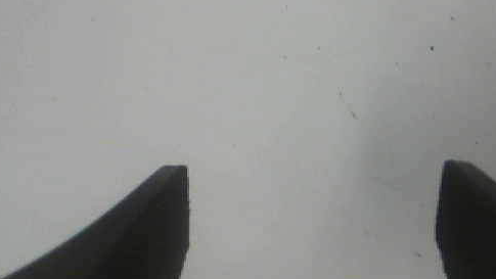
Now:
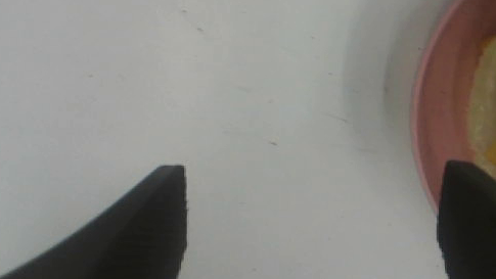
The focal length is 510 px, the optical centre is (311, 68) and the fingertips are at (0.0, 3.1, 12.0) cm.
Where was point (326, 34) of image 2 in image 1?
[492, 141]
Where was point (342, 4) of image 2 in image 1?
out of view
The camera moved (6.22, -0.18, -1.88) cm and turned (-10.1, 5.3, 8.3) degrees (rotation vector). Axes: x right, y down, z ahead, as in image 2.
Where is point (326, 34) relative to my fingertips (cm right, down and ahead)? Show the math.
Match in image 1: (492, 141)
Lens distortion: small
With the camera's turn undone = (492, 141) rotated by (10.1, -5.3, -8.3) degrees = (442, 27)
Shift in x = 442 − 326 = 116 px
Pixels from centre = 442 − 311 = 131 px
Depth = (focal length × move right − pixels from centre × move ahead) ÷ shift = (510 × 6.22 − 131 × (-1.88)) ÷ 116 = (3172.2 − (-246.28)) ÷ 116 = 3418.48 ÷ 116 = 29.5 cm
Right of the camera = (x − centre x) × depth ÷ focal length = (326 − 311) × 29.5 ÷ 510 = 0.9 cm
Down from the camera = (y − centre y) × depth ÷ focal length = (34 − 68) × 29.5 ÷ 510 = -2.0 cm
From the fingertips = (right, down, depth) − fingertips = (0.9, -2.0, 29.5) − (0.0, 3.1, 12.0) = (0.9, -5.1, 17.5) cm
Is that point where the fingertips would close? no
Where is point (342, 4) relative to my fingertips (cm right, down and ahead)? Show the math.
Match in image 1: out of view, so can't triangulate
Estimated depth ≈ 30.0 cm
Right of the camera = (x − centre x) × depth ÷ focal length = (342 − 311) × 30.0 ÷ 510 = 1.8 cm
Down from the camera = (y − centre y) × depth ÷ focal length = (4 − 68) × 30.0 ÷ 510 = -3.8 cm
From the fingertips = (right, down, depth) − fingertips = (1.8, -3.8, 30.0) − (0.0, 3.1, 12.0) = (1.8, -6.9, 18.0) cm
Is that point where the fingertips would close? no
